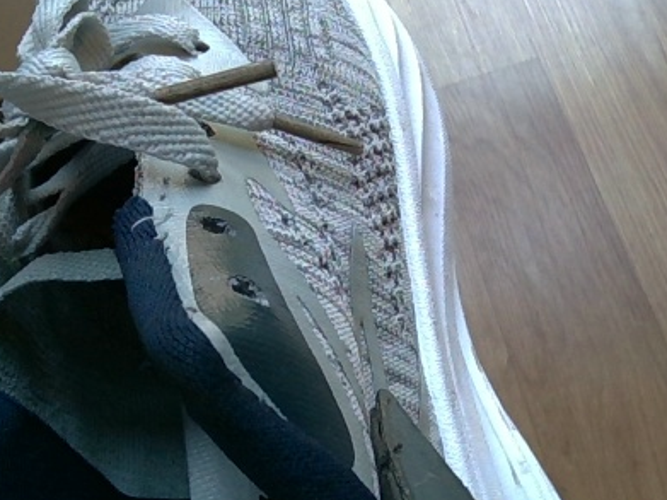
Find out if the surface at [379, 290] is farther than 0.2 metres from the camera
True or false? False.
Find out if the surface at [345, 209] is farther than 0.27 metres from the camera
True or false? False.
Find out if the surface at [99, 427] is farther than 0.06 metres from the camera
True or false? True.
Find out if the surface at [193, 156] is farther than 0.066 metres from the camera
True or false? True.
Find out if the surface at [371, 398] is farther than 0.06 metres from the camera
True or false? True.
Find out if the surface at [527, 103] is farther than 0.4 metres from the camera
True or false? True.
